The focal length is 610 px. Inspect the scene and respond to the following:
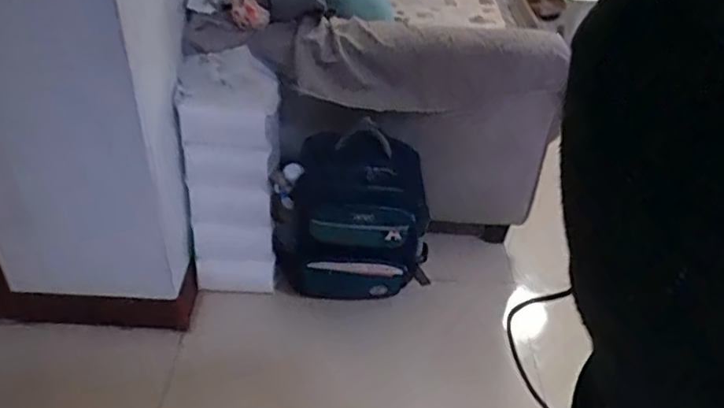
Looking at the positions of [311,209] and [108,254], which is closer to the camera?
[311,209]

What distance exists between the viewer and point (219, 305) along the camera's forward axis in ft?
4.864

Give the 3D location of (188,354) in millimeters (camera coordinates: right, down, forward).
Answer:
(-395, 341, 1390)

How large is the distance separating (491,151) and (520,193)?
16.8cm

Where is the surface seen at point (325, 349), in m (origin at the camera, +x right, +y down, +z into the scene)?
(-0.089, 0.354, 1.489)

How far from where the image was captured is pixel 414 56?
4.393 feet

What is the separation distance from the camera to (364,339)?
1.509 m

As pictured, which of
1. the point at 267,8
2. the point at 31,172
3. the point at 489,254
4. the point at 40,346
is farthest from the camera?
the point at 489,254

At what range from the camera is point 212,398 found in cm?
131.6

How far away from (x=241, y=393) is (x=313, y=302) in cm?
29.1

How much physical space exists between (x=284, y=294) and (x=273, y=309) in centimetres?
4.8

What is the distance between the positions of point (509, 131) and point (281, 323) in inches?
29.08

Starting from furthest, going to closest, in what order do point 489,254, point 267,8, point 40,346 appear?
point 489,254, point 40,346, point 267,8

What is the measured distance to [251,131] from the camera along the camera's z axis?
52.85 inches

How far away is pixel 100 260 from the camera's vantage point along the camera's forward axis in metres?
1.581

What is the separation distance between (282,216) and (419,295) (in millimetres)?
423

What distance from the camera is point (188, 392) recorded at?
1.301 m

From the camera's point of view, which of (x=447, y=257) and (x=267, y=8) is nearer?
(x=267, y=8)

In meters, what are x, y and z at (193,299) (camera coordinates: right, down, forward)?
(-0.401, 0.228, 1.459)

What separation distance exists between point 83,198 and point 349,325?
690 millimetres

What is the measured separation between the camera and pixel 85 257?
4.990 feet

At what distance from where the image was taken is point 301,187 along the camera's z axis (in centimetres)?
132.7
